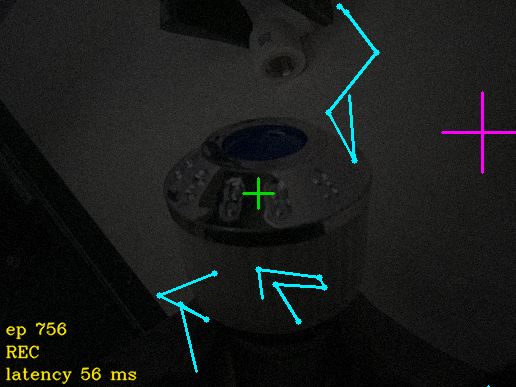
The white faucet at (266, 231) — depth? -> Roughly 7.4 cm
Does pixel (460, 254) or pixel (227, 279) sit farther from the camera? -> Pixel (460, 254)
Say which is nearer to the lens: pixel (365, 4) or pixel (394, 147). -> Pixel (394, 147)
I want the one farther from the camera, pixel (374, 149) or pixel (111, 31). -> Pixel (111, 31)
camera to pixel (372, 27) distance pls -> Roughly 33.6 cm
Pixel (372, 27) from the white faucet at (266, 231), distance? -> Roughly 30.1 cm
